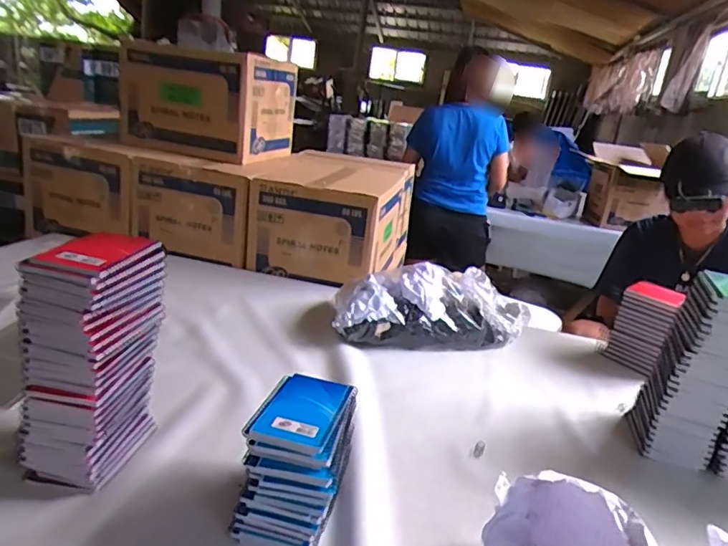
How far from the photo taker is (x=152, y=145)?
1.643 meters

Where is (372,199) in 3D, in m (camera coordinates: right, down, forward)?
(0.023, -0.190, 1.373)

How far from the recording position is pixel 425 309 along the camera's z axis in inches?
44.51

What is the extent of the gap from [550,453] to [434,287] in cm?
44.4

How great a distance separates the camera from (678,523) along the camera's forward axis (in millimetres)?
756

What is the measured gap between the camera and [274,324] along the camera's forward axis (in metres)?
1.140

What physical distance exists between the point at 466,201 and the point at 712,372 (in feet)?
6.188

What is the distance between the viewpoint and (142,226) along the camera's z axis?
1.575m

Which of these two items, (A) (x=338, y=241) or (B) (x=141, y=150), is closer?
(A) (x=338, y=241)

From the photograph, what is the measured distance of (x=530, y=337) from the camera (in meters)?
1.226

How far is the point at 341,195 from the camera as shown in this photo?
1.391 metres

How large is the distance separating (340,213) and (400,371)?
50.8cm

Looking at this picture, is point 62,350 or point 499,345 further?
point 499,345

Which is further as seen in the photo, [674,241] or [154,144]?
[154,144]

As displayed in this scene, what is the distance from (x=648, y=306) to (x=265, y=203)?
953 mm

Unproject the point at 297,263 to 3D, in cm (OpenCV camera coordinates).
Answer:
(-18.4, -2.7, 146.1)

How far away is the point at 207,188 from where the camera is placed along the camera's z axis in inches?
57.67

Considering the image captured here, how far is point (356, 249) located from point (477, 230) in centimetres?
143.4

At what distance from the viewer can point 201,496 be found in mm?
654

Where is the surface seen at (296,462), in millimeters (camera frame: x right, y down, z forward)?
(-73, 204, 571)

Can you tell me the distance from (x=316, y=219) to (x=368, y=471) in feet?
2.829

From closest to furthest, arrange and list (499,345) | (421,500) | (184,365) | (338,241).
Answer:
1. (421,500)
2. (184,365)
3. (499,345)
4. (338,241)

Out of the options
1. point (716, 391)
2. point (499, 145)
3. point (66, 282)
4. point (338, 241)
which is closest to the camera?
point (66, 282)
